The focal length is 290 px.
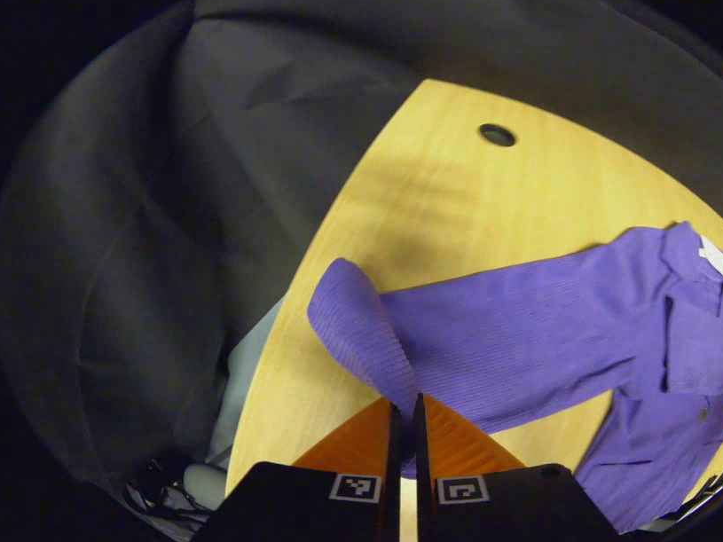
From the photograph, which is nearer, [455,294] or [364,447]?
[364,447]

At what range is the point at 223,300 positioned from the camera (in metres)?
0.748

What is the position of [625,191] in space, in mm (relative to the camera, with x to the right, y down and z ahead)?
(393, -153, 276)

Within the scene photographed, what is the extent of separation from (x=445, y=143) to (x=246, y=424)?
41.8 centimetres

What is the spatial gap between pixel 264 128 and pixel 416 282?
1.705 feet

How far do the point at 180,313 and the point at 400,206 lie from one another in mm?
561

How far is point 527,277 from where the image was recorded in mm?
237

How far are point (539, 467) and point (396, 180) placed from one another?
307mm

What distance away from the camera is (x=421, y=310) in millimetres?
233

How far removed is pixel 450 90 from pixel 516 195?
28.5cm

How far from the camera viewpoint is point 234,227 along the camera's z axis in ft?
2.255

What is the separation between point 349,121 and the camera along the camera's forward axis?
528mm

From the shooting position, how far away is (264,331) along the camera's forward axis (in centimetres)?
91.3

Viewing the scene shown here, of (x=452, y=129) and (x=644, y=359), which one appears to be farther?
(x=452, y=129)

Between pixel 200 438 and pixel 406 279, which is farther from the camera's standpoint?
pixel 200 438

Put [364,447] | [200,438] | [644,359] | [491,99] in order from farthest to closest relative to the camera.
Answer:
[200,438], [491,99], [644,359], [364,447]

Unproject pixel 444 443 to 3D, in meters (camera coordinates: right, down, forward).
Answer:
(0.028, 0.073, 0.084)

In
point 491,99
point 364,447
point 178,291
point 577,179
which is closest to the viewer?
point 364,447

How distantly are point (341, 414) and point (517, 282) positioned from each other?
0.207 meters

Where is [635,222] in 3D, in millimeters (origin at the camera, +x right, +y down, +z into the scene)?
(381, -90, 257)

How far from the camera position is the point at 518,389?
19.4 centimetres

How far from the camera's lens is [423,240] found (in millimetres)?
266

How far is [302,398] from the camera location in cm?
21.2
